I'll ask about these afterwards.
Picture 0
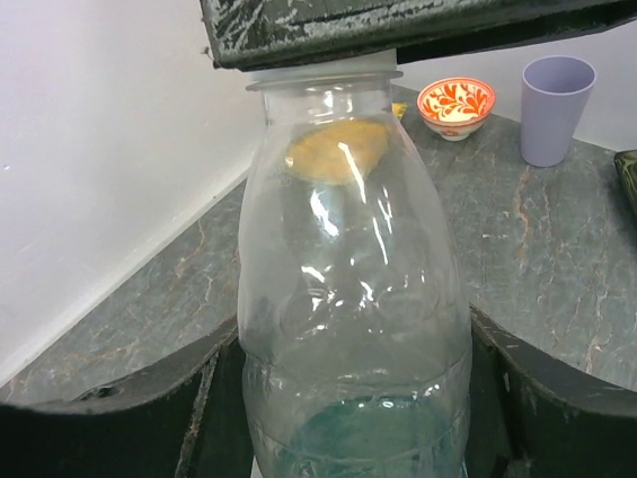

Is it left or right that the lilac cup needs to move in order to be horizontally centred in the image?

Left

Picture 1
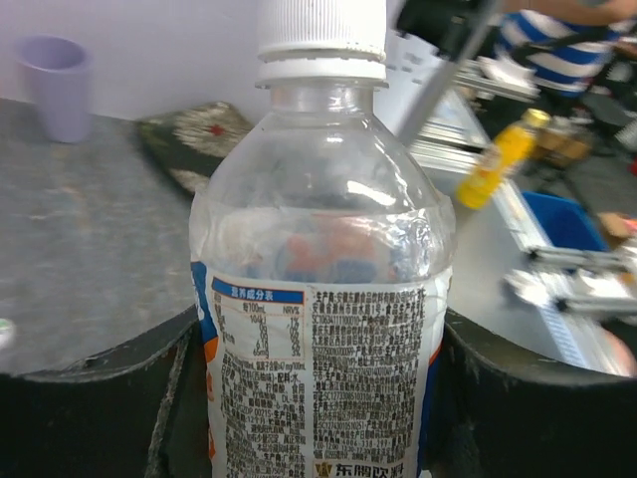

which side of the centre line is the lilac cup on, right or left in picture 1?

Left

